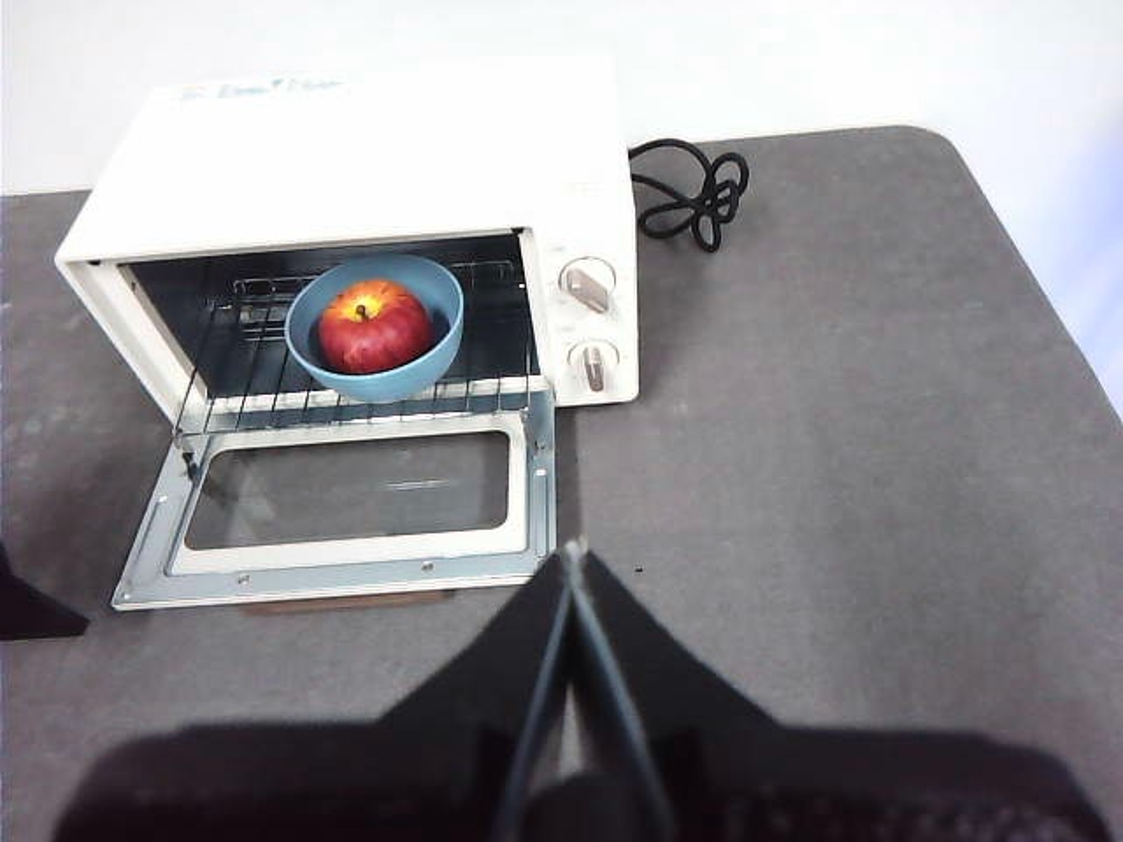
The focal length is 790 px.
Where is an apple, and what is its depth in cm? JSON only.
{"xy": [376, 328], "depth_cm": 51.6}
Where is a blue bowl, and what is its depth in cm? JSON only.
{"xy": [427, 279], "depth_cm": 55.8}
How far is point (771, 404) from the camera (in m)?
0.64
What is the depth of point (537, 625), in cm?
10.0
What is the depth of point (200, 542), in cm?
58.5
